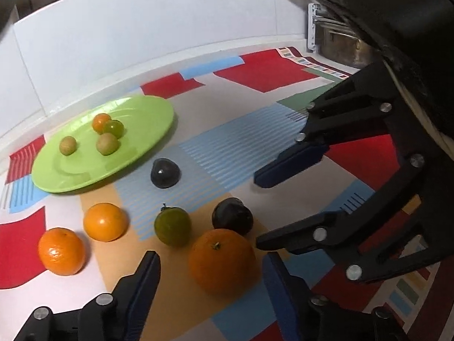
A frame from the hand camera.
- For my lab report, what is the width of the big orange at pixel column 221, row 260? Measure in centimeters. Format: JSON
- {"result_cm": 4.0}
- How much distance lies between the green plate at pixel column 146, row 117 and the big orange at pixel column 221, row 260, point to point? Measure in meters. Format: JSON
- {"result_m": 0.247}
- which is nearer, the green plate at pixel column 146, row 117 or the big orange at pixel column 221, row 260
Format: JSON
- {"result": "big orange"}
